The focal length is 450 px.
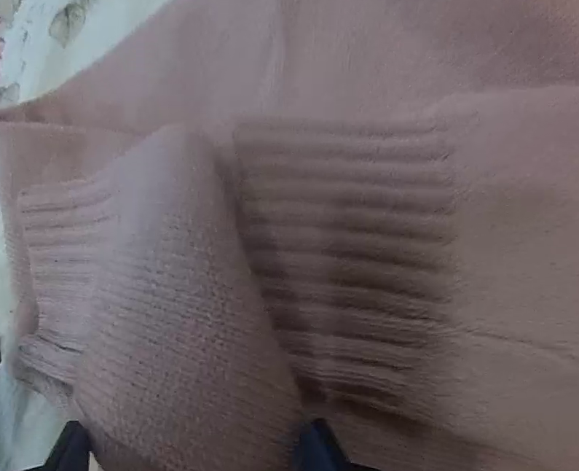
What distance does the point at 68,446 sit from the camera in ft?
0.303

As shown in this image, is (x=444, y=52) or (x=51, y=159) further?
(x=51, y=159)

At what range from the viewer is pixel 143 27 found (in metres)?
0.188

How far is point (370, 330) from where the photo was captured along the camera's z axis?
0.120 m

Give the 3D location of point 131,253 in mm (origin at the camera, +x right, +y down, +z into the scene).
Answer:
(-45, 5, 123)

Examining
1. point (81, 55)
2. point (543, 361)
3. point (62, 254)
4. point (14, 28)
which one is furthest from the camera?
point (14, 28)

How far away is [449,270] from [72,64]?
8.79 inches

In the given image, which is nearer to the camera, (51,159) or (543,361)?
(543,361)

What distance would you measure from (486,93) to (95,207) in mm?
143

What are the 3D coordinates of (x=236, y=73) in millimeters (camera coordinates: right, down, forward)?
(-17, -59, 155)

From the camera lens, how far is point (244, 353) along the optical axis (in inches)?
4.42

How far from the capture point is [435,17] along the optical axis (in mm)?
117

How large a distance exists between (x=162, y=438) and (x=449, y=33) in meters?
0.137

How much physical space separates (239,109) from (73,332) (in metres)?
0.113

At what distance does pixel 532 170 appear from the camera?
102 millimetres

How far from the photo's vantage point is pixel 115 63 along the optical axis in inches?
7.60

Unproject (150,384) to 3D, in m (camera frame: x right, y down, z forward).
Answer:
(-0.035, 0.038, 0.107)

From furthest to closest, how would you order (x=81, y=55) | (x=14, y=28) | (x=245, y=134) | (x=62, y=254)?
(x=14, y=28) > (x=81, y=55) > (x=62, y=254) > (x=245, y=134)

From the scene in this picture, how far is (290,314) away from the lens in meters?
0.133

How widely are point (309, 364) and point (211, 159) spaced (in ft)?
0.230

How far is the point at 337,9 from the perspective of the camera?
0.445 feet

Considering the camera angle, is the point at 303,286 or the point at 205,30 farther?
the point at 205,30

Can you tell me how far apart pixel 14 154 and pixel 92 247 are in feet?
0.260
